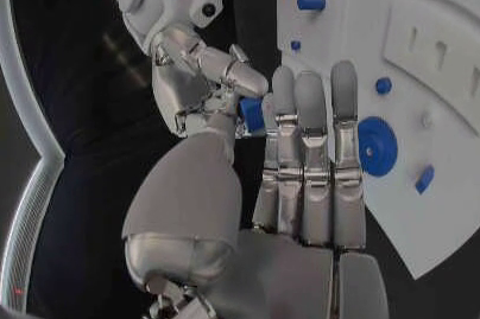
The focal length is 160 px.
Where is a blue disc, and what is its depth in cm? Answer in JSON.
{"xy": [378, 141], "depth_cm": 14.8}
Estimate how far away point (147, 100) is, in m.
1.218
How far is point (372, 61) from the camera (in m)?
0.141
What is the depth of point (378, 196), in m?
0.189
